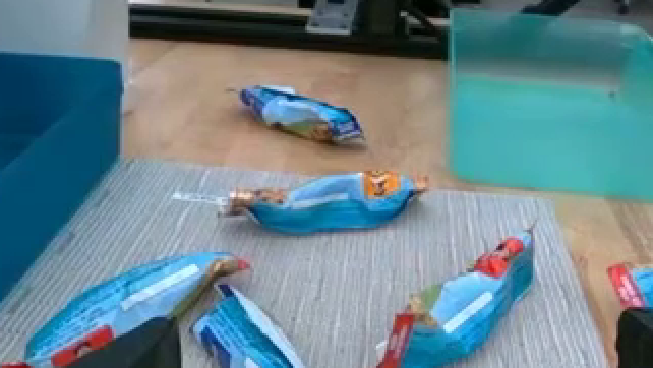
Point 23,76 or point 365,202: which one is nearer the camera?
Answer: point 365,202
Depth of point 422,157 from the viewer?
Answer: 52.8 cm
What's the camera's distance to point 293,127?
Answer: 54.4 cm
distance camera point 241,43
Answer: 75.9 cm
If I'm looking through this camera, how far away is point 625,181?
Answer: 48.6 cm
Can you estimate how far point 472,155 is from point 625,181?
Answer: 11.4 cm
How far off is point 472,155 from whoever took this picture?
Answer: 49.8 cm
